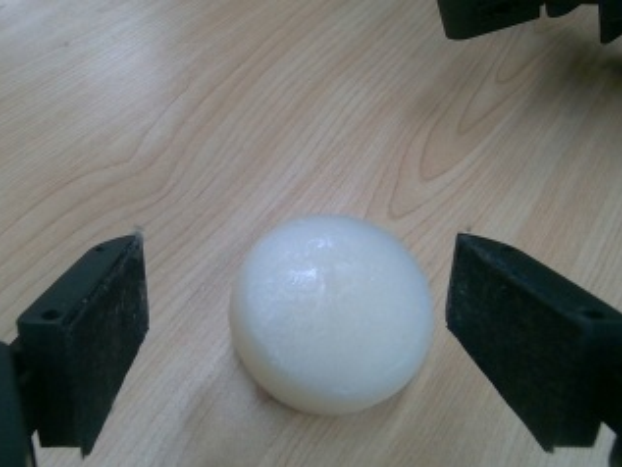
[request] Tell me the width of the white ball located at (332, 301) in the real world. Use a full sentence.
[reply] The white ball located at (332, 301) is approximately 6 cm in width.
